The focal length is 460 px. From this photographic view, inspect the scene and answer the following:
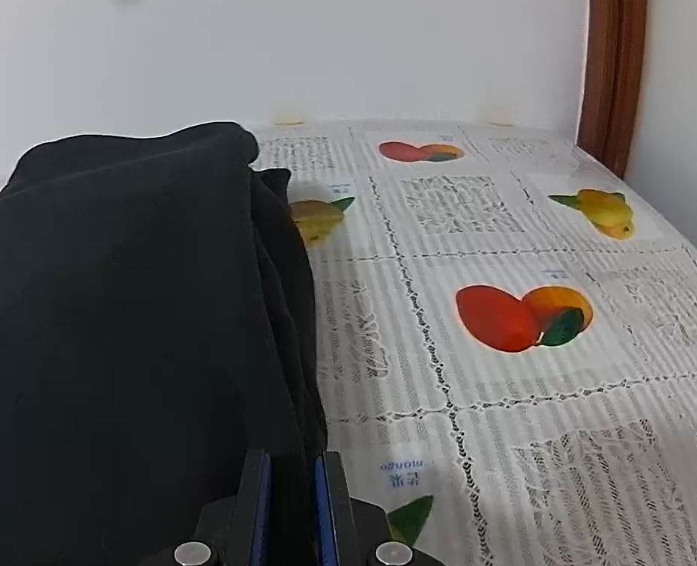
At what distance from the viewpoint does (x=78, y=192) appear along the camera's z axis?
21.6 centimetres

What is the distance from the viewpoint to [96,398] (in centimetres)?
12.6

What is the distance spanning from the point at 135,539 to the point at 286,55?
475 mm

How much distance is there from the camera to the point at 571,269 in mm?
273

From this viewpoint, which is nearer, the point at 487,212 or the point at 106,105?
the point at 487,212

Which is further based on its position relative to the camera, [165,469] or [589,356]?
[589,356]

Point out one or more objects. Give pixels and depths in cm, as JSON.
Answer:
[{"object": "garment", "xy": [73, 347], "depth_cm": 13.7}]

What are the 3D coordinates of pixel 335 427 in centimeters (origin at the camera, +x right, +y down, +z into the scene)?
(-0.5, 5.9, 18.2)

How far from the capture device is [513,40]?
0.463m

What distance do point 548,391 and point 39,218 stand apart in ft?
0.877

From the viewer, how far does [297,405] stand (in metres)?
0.137

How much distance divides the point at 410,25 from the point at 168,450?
1.586 feet

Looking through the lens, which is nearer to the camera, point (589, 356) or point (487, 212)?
point (589, 356)

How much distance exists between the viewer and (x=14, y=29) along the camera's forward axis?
36.7cm

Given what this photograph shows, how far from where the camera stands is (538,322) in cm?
23.3

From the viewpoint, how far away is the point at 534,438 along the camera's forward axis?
17.6cm

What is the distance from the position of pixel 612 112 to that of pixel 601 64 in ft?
0.200

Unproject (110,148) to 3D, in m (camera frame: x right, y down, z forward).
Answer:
(-0.177, -0.109, 0.311)
